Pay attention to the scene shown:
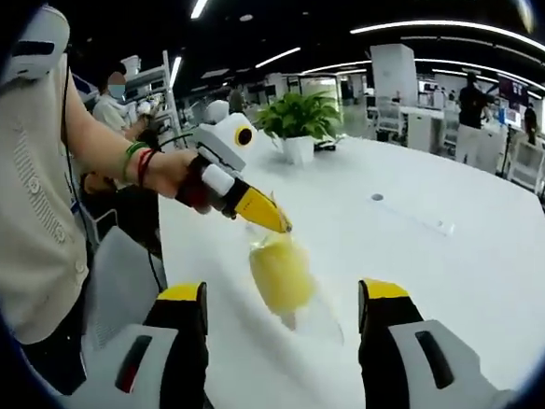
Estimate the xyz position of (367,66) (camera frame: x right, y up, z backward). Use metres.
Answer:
(2.599, 3.830, -4.030)

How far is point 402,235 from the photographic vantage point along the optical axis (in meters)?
0.380

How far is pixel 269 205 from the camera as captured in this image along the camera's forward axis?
0.177m

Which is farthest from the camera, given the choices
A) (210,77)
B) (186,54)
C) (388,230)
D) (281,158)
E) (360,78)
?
(210,77)

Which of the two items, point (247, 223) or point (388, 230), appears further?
point (247, 223)

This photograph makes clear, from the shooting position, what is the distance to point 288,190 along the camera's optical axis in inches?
26.63

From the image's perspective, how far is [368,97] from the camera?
4.390 metres

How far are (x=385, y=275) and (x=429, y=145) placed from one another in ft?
9.935

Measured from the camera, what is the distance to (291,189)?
689mm

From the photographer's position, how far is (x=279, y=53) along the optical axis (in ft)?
15.145

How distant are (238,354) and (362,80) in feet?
19.979

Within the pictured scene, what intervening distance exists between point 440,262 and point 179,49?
5168mm

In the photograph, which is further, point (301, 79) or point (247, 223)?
point (301, 79)

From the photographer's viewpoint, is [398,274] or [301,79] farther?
[301,79]

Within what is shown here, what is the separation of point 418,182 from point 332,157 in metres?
0.438

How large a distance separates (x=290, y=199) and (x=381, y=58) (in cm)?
560.8

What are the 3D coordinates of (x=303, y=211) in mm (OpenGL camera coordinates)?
(88, -20, -554)

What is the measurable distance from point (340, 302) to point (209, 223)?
0.443 meters

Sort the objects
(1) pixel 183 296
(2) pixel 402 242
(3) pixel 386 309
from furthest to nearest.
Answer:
1. (2) pixel 402 242
2. (1) pixel 183 296
3. (3) pixel 386 309

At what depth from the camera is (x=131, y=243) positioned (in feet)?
1.256

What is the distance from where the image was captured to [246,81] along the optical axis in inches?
205.23

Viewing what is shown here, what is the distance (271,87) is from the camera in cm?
529.2

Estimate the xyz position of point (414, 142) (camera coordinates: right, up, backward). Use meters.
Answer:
(2.195, 0.949, -2.361)
